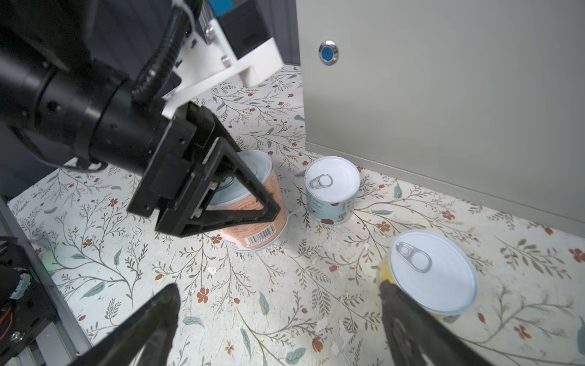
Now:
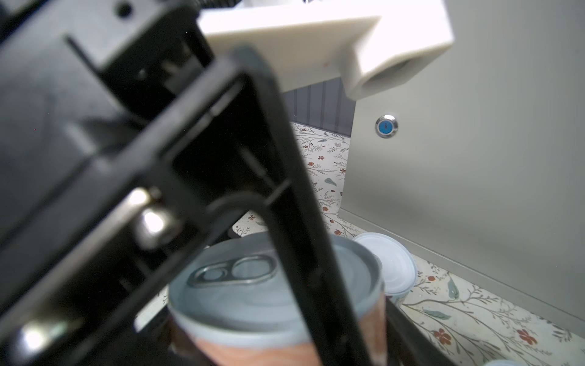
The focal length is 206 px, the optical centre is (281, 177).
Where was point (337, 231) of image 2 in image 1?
[305, 162]
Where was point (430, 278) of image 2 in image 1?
[381, 186]
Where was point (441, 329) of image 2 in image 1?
[384, 222]
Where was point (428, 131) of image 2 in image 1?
[364, 51]
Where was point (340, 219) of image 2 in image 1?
[308, 151]
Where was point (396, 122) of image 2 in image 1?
[335, 47]
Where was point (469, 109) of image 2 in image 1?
[393, 22]
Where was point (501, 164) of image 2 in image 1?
[424, 73]
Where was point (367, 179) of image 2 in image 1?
[323, 109]
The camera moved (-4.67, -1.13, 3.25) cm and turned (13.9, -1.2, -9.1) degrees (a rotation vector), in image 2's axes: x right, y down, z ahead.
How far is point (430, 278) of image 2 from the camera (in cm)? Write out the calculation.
Match in image 1: (381, 186)
Lens distortion: small, but non-square pixels can throw off triangulation
Depth by eye ≈ 28.2 cm
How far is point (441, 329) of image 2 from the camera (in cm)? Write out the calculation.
Match in image 1: (384, 222)
Lens distortion: small, but non-square pixels can throw off triangulation
Depth by eye ≈ 23.5 cm
